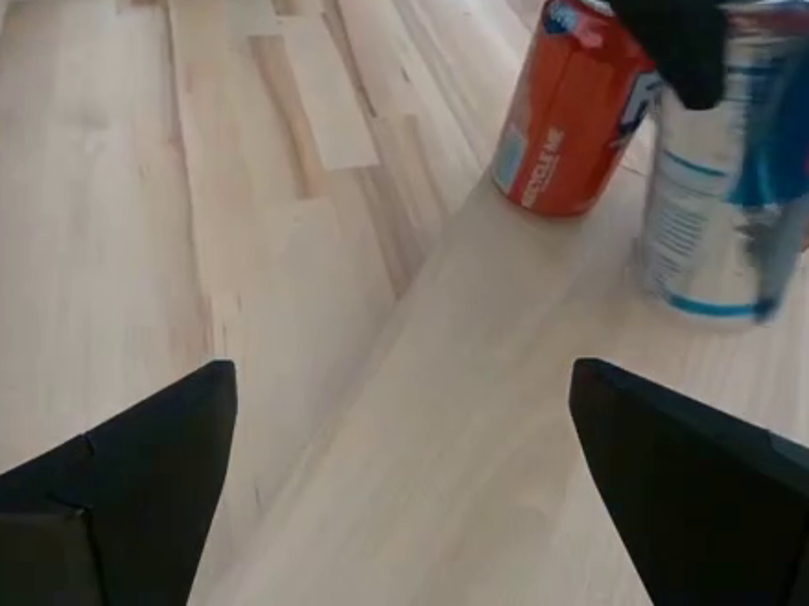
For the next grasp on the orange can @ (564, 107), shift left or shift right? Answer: Right, as far as I can tell.
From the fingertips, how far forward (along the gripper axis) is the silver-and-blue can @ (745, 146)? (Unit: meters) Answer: Approximately 0.09 m.
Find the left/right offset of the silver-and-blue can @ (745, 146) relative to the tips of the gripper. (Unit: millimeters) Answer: My estimate is 113 mm right.
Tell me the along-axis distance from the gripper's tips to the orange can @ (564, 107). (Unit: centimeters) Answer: Estimated 20 cm.
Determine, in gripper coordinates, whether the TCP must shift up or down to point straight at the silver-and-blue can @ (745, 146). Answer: Go up.
